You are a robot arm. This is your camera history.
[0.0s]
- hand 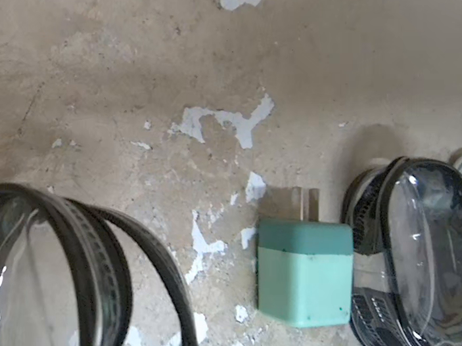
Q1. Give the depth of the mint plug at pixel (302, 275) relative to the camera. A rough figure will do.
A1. 0.23m

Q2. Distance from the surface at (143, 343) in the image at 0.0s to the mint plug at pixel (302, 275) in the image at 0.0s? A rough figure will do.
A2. 0.08m

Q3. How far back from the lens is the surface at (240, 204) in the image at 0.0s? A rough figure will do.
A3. 0.24m

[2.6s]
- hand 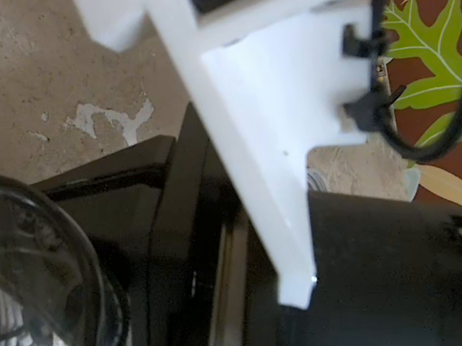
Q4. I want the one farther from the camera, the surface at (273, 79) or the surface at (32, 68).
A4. The surface at (32, 68)

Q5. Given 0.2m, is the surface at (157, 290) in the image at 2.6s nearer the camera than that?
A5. Yes

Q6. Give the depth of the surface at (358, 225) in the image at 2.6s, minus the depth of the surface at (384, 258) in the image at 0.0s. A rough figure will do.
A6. -0.15m

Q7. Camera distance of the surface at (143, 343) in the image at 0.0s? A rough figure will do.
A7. 0.20m

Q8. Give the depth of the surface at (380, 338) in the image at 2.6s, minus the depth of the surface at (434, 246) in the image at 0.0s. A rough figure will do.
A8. -0.23m

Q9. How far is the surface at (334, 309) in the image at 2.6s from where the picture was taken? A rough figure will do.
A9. 0.11m

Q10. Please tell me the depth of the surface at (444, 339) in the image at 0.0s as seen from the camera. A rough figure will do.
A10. 0.30m

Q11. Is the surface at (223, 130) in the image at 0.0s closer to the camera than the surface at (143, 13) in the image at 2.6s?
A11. No

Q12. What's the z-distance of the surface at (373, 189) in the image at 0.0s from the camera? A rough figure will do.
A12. 0.30m

